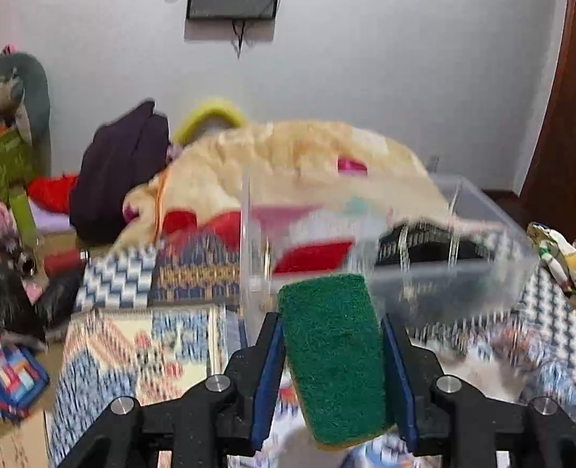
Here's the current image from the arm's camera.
The camera sees the spot at pixel (505, 289) at a depth of 23.8 cm.
From the lens, the spot at pixel (187, 31) is about 125.0 cm away.
For the spot at pixel (360, 281) versus the spot at pixel (414, 114), the deeper object is the spot at pixel (414, 114).
